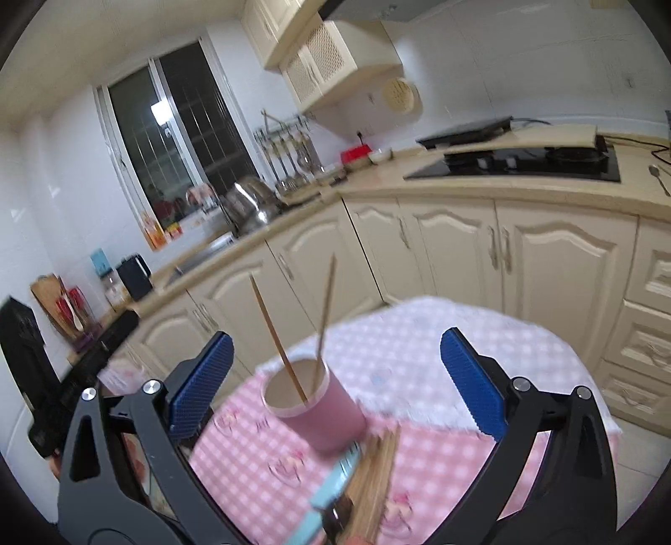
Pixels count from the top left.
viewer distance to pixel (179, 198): 149.4 centimeters
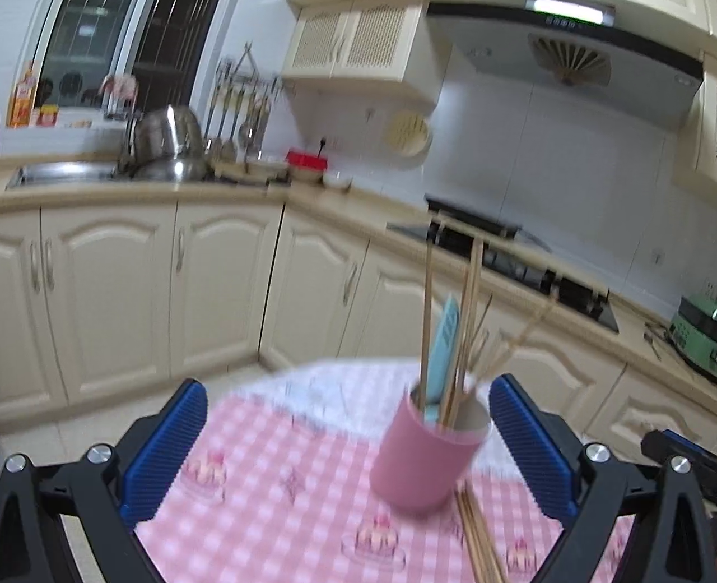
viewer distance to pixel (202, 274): 110.9 centimeters
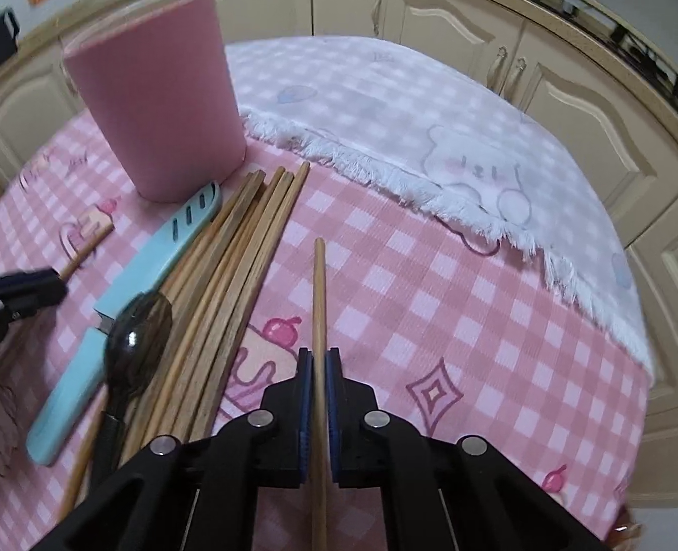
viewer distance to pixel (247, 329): 13.5 centimeters
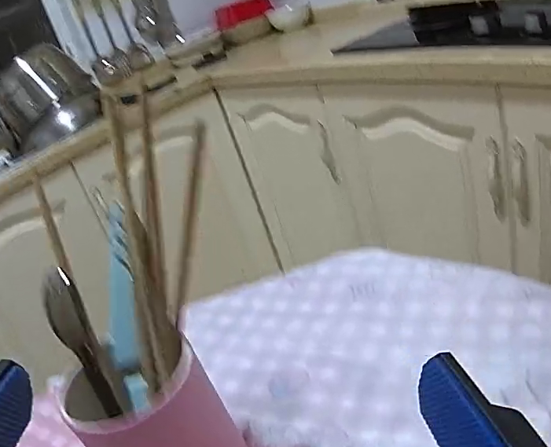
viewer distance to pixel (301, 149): 113.5 centimeters
